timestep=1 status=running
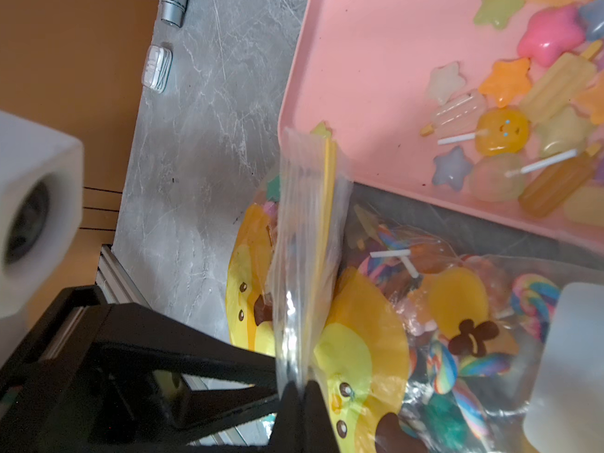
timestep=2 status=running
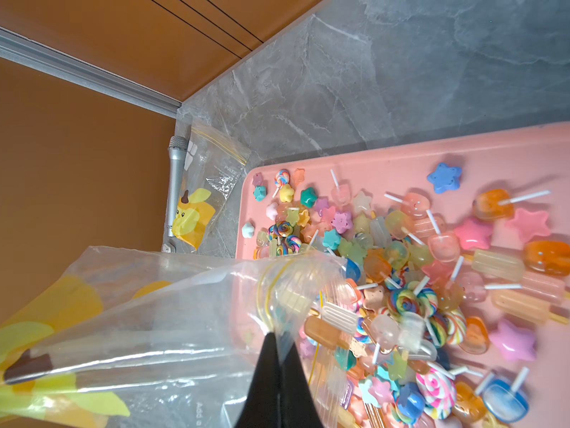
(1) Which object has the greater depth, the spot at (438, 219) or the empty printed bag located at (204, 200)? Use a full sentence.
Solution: For the spot at (438, 219) versus the empty printed bag located at (204, 200), the deeper object is the empty printed bag located at (204, 200).
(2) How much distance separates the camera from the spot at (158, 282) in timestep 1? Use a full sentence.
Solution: The picture puts the spot at (158, 282) in timestep 1 at a depth of 42.2 centimeters.
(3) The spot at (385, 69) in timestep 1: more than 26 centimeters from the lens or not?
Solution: No.
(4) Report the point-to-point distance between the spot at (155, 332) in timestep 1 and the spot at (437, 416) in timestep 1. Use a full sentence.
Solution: distance from the spot at (155, 332) in timestep 1 to the spot at (437, 416) in timestep 1 is roughly 12.2 centimeters
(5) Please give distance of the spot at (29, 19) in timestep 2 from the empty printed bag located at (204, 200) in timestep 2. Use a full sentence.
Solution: In the real scene, the spot at (29, 19) in timestep 2 and the empty printed bag located at (204, 200) in timestep 2 are separated by 47.8 centimeters, point to point.
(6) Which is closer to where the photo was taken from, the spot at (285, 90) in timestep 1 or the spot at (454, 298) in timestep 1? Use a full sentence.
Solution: The spot at (285, 90) in timestep 1 and the spot at (454, 298) in timestep 1 differ in depth, and the closer of them is the spot at (454, 298) in timestep 1.
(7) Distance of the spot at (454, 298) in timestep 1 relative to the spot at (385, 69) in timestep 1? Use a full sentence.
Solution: Measured point to point, the spot at (385, 69) in timestep 1 and the spot at (454, 298) in timestep 1 are 14.3 centimeters apart.
